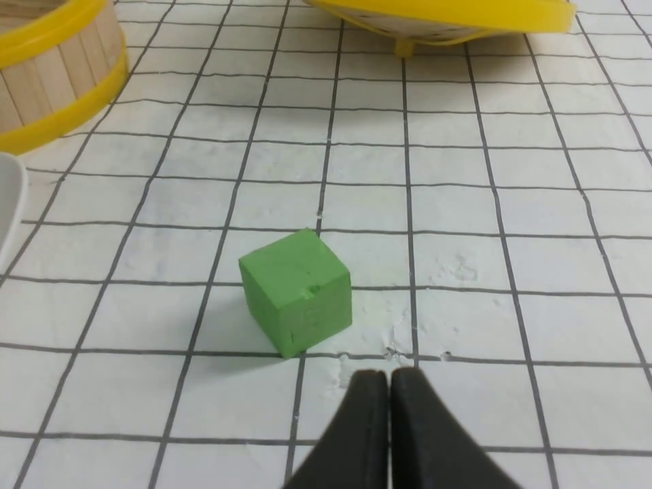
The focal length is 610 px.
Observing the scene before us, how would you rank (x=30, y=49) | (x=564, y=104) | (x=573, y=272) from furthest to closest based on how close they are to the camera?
(x=564, y=104)
(x=30, y=49)
(x=573, y=272)

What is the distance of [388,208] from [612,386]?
0.468 ft

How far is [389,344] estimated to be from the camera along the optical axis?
266 millimetres

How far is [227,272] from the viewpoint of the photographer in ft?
0.987

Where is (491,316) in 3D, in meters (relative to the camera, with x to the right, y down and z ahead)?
(0.075, 0.033, 0.275)

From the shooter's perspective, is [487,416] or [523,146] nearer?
[487,416]

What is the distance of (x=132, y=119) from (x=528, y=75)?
0.272 m

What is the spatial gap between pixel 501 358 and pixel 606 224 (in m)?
0.111

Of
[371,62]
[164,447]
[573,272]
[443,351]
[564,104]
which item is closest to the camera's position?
[164,447]

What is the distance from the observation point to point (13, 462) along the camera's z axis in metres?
0.233

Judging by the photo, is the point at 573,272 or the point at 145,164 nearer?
the point at 573,272

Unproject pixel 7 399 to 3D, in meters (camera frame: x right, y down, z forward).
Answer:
(-0.126, 0.062, 0.253)

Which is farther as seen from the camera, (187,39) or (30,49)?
(187,39)

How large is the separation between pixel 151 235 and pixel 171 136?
0.295 ft

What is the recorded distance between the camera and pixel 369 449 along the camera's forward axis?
0.085m

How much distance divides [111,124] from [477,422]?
0.291 meters

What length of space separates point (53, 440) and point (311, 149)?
0.694ft

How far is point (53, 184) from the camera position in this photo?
0.355 meters

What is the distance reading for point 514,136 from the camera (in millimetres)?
379

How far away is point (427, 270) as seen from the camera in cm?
29.7

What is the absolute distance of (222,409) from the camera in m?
0.246

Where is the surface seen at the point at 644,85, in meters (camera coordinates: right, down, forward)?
(0.222, -0.111, 0.422)

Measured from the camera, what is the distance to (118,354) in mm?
267
